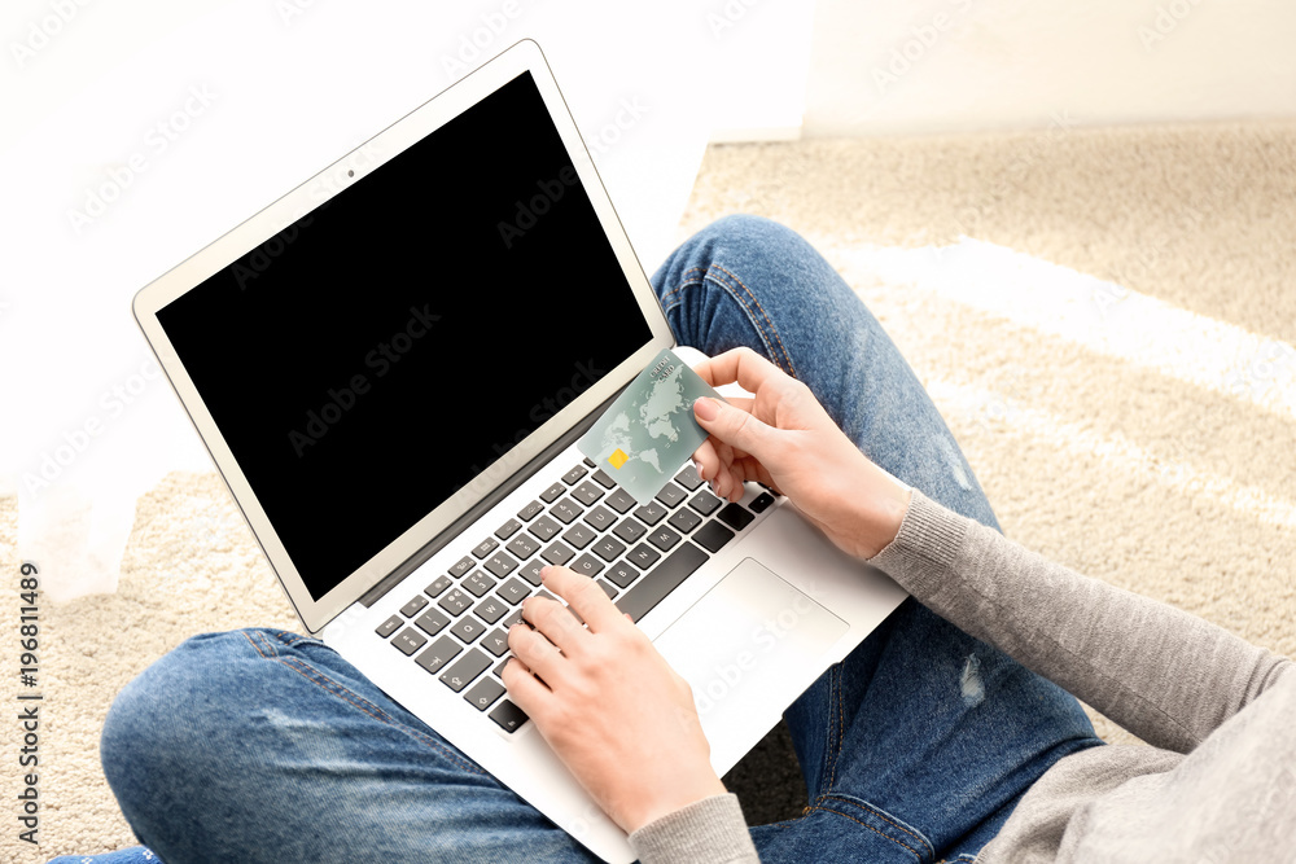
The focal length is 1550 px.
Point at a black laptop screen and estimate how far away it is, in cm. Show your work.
Location: (407, 333)
Opposite edges: (248, 481), (574, 174)
Apparent span = sqrt((574 - 248)^2 + (481 - 174)^2) = 448 px
Actual span: about 26.5 cm
Distance = focal length * actual span / apparent span = 1550 * 26.5 / 448 = 91.7 cm
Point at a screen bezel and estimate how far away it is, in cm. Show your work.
Location: (314, 201)
Opposite edges: (257, 538), (552, 77)
Apparent span = sqrt((552 - 257)^2 + (538 - 77)^2) = 547 px
Actual span: about 31.8 cm
Distance = focal length * actual span / apparent span = 1550 * 31.8 / 547 = 90.1 cm
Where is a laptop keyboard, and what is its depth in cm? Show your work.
Location: (570, 542)
Opposite edges: (399, 650), (769, 495)
Apparent span = sqrt((769 - 399)^2 + (650 - 495)^2) = 401 px
Actual span: about 24.6 cm
Distance = focal length * actual span / apparent span = 1550 * 24.6 / 401 = 95.1 cm
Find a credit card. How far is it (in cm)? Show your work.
Location: (649, 428)
Opposite edges: (617, 482), (687, 364)
Apparent span = sqrt((687 - 617)^2 + (482 - 364)^2) = 137 px
Actual span: about 8.4 cm
Distance = focal length * actual span / apparent span = 1550 * 8.4 / 137 = 95.0 cm
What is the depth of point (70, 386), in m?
1.179
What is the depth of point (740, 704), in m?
0.903
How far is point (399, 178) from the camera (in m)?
0.894
